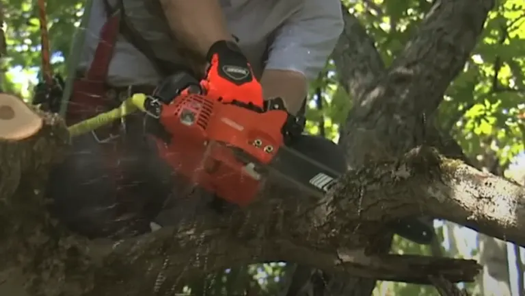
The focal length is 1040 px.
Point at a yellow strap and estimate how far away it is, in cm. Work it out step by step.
Position in the image: (109, 115)
Edges: (70, 133), (147, 96)
Apparent size = sqrt((147 - 70)**2 + (133 - 96)**2) = 85 px
True size ~ 14.9 cm
Depth = focal length * true size / apparent size = 1040 * 14.9 / 85 = 182.3 cm
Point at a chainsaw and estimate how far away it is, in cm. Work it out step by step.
Position in the image: (233, 146)
Edges: (124, 103), (433, 229)
Apparent size = sqrt((433 - 124)**2 + (229 - 103)**2) = 334 px
True size ~ 59.2 cm
Depth = focal length * true size / apparent size = 1040 * 59.2 / 334 = 184.3 cm
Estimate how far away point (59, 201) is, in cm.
182.6
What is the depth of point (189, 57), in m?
2.037
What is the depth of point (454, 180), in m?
1.651
